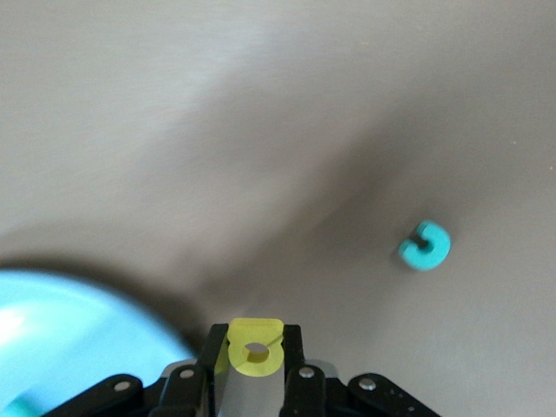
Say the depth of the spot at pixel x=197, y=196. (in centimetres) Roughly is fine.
18 cm
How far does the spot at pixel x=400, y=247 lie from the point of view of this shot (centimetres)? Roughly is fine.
20 cm
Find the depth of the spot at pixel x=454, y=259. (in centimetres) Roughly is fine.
20 cm
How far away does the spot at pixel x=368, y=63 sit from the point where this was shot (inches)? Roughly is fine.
7 in
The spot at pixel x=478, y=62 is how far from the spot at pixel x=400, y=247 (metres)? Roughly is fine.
0.10 m
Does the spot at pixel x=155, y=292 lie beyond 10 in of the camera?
No
